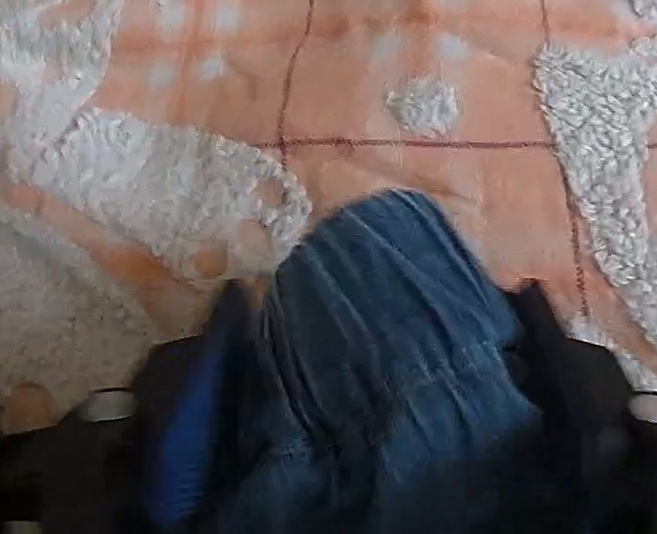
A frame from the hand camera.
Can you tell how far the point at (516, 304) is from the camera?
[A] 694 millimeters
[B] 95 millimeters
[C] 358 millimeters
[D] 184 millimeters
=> [B]
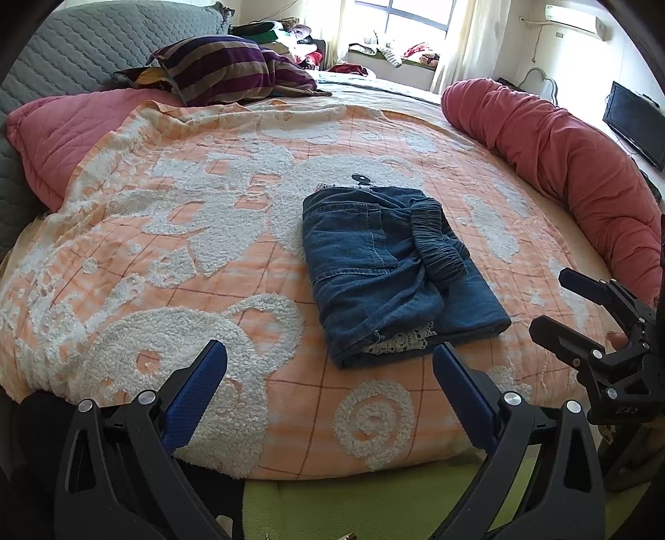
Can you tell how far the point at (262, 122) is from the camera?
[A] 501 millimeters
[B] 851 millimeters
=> [A]
